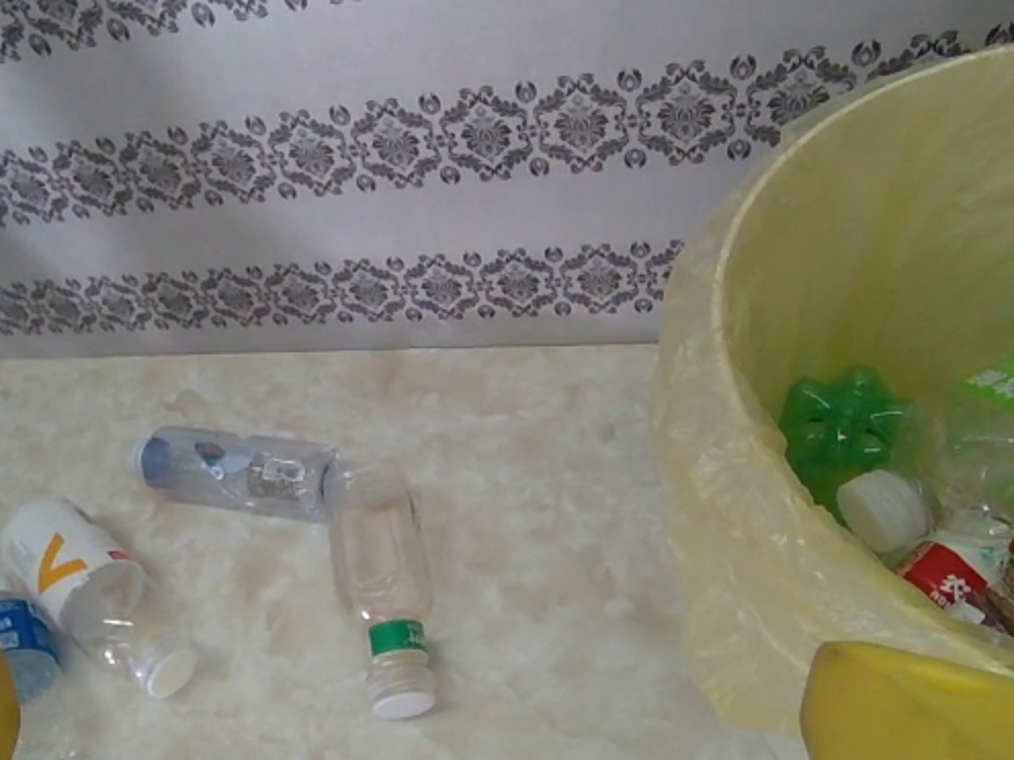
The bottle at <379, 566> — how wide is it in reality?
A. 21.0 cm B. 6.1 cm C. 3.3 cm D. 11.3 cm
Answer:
B.
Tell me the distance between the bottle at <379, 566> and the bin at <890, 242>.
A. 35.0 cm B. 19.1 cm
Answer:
A.
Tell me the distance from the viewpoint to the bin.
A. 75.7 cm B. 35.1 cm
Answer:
B.
